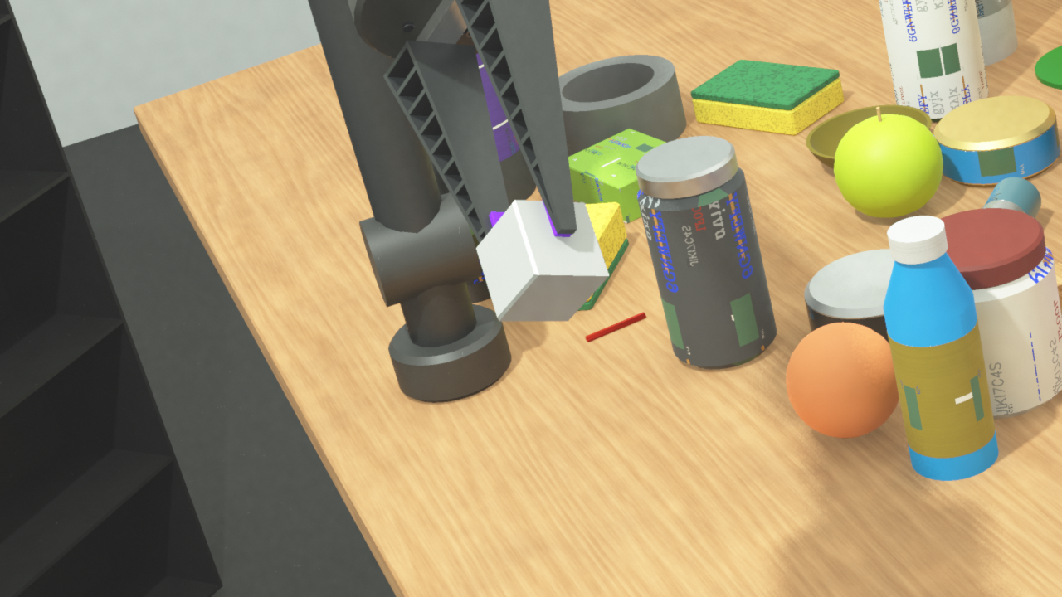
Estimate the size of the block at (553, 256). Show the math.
Physical span ≈ 4.4 cm
Opposite edges: (486, 277), (597, 243)
Span in the image = √((597 − 486)² + (277 − 243)²) = 116 px
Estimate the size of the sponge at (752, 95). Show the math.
Physical span ≈ 11.7 cm
Opposite edges: (693, 89), (839, 105)
Span in the image = √((839 − 693)² + (105 − 89)²) = 147 px
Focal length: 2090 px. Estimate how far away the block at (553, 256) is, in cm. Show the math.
Depth = focal length × physical span ÷ span in the image = 2090 × 4.4 ÷ 116 = 79.3 cm
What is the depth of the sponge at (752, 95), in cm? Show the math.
Depth = focal length × physical span ÷ span in the image = 2090 × 11.7 ÷ 147 = 166.3 cm
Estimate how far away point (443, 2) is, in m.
0.84
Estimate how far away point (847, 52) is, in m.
1.74
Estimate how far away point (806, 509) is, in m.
1.16
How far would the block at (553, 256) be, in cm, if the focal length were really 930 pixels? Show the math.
Depth = focal length × physical span ÷ span in the image = 930 × 4.4 ÷ 116 = 35.3 cm
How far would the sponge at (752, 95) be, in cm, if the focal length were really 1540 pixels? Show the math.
Depth = focal length × physical span ÷ span in the image = 1540 × 11.7 ÷ 147 = 122.6 cm
